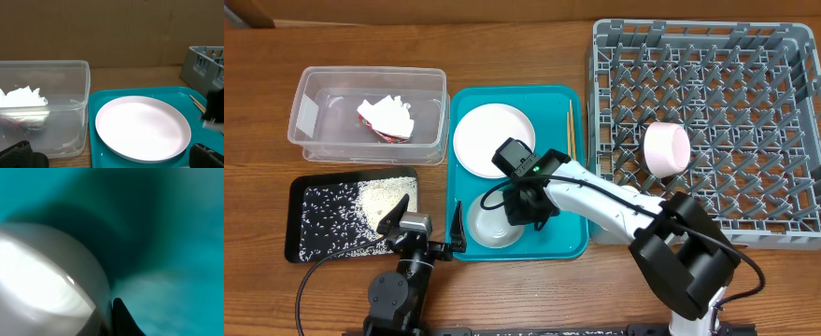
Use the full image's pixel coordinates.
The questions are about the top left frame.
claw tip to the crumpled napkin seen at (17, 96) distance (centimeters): 30
